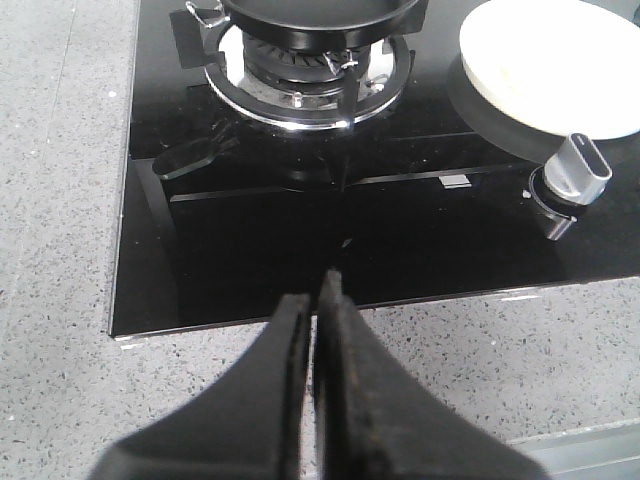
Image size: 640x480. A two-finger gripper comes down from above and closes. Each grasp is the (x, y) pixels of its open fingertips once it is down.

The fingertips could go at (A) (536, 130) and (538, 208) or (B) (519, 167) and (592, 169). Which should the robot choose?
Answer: B

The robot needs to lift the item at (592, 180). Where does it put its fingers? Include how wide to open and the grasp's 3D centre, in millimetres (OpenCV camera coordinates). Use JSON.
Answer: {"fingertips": [[526, 165], [609, 208]], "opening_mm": 62, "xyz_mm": [175, -22, 352]}

